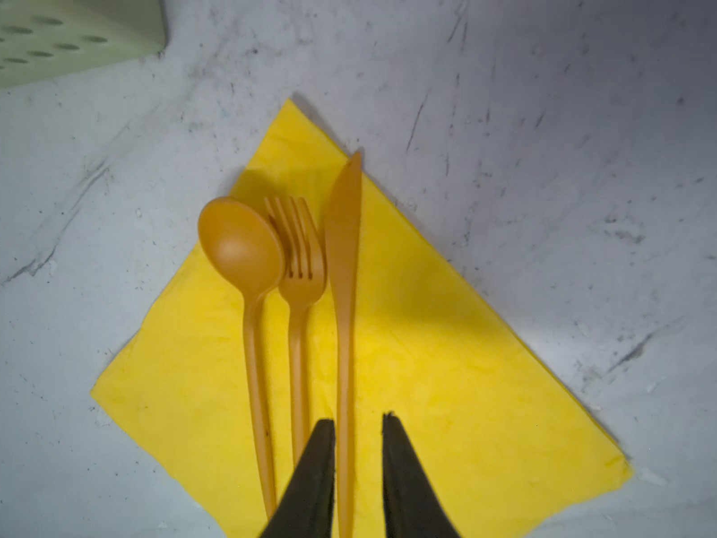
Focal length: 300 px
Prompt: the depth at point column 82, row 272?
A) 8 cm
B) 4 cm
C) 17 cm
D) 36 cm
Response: C

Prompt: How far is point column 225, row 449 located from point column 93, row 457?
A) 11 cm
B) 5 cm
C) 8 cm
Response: A

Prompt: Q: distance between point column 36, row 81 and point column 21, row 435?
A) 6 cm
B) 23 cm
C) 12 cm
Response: B

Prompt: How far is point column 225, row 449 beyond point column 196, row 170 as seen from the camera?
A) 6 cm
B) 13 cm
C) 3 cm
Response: C

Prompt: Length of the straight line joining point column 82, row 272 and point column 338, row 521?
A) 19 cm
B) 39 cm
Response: A

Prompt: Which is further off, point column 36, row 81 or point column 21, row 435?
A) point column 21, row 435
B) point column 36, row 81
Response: A

